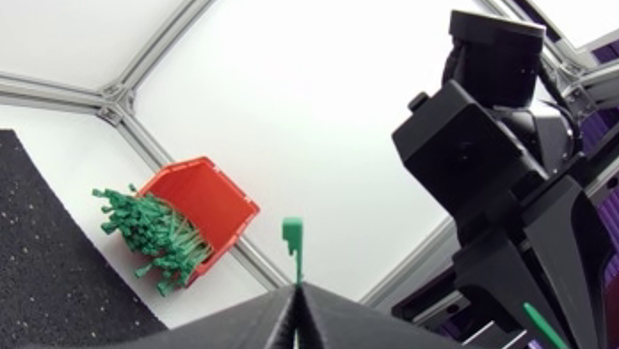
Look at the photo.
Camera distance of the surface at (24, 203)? ~39.0 centimeters
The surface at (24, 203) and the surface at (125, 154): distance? ~38.1 centimeters
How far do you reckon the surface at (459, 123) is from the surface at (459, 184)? ~3.1 centimeters
